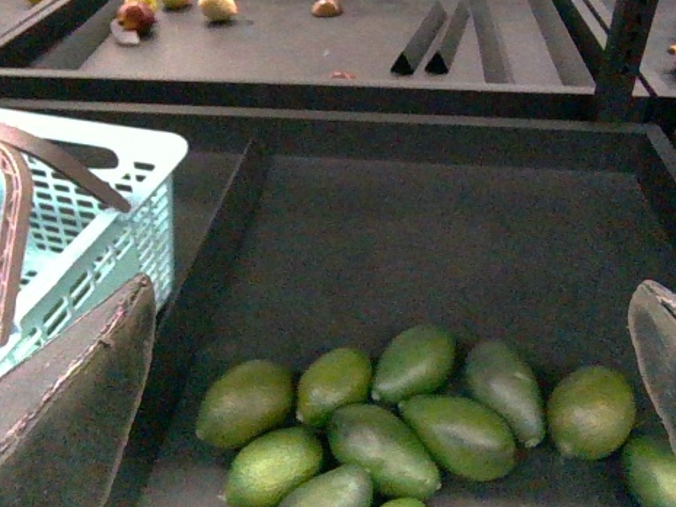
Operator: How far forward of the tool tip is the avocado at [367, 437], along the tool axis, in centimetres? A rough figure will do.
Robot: 22 cm
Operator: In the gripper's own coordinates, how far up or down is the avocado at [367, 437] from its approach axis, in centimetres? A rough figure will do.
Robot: down 36 cm
